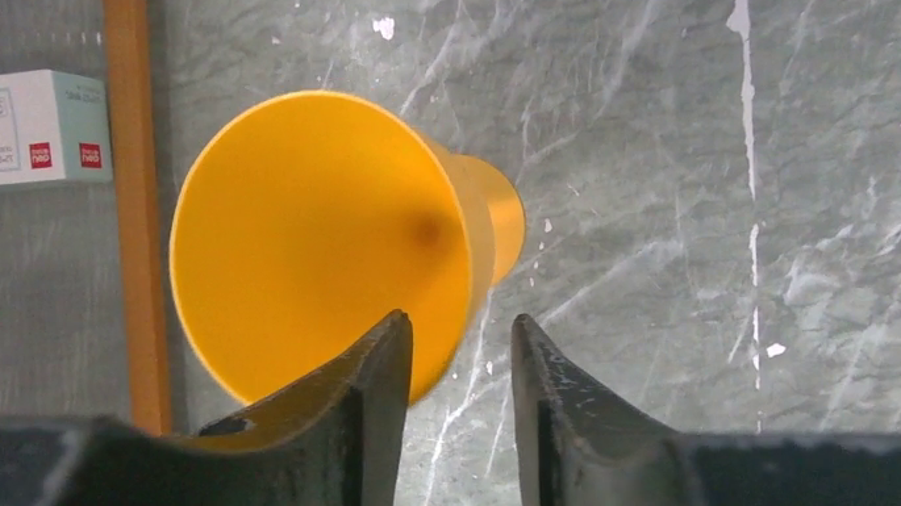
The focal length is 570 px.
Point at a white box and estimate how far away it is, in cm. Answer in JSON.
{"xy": [8, 132], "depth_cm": 28.5}
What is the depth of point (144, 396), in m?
0.32
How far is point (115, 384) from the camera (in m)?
0.33
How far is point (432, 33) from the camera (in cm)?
29.6
